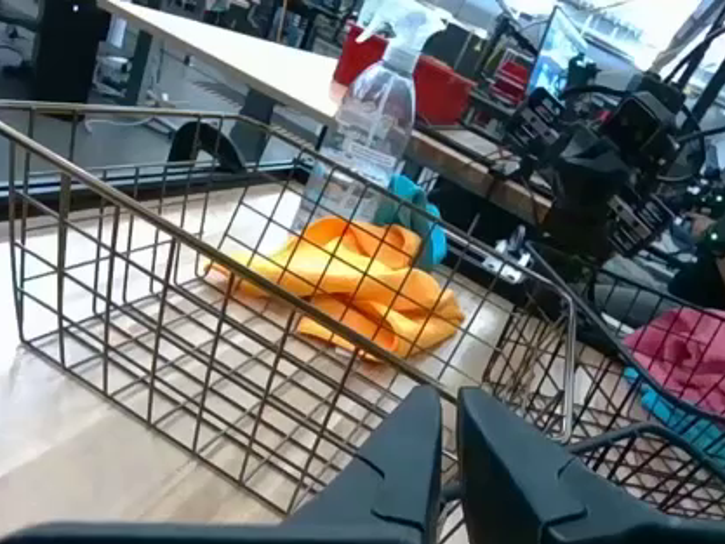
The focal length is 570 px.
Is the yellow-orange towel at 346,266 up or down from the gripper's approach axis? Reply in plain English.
To aim directly at the yellow-orange towel at 346,266, the end effector must shift, in its own frame, down.
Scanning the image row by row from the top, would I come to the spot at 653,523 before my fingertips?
No.
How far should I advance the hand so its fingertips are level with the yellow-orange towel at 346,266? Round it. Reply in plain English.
The approach depth from the fingertips to the yellow-orange towel at 346,266 is about 39 centimeters.
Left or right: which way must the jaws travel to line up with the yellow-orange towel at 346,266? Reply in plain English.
Relative to the end effector, the yellow-orange towel at 346,266 falls on the left.
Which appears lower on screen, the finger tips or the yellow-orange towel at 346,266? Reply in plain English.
The finger tips are lower in the image.
